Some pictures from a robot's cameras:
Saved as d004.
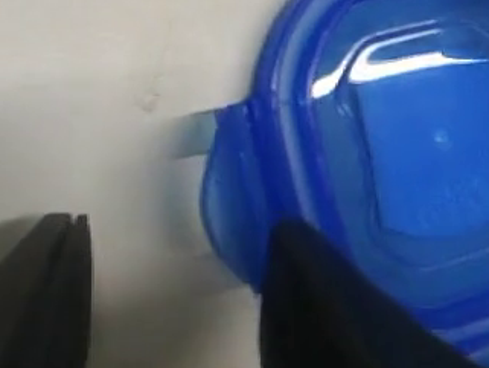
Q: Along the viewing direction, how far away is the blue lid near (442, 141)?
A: 6.3 inches
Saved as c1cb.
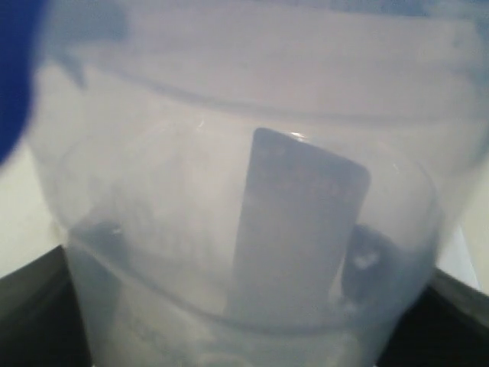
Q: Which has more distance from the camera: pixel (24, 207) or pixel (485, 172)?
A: Pixel (485, 172)
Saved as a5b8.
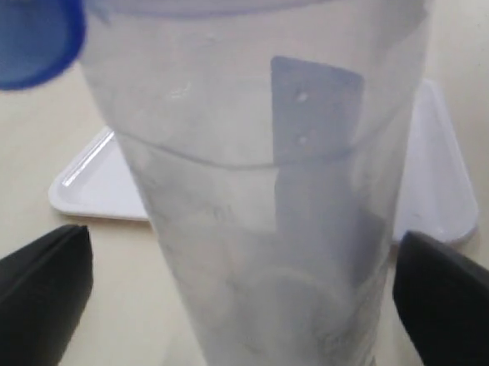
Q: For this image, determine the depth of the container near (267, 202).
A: 9.4 inches
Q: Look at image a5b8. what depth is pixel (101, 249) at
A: 9.4 inches
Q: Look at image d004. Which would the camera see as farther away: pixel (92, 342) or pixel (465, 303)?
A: Pixel (465, 303)
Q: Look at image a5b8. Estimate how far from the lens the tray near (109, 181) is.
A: 11.3 inches
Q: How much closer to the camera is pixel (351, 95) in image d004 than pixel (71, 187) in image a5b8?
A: 5.2 inches
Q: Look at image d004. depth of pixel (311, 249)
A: 4.4 inches
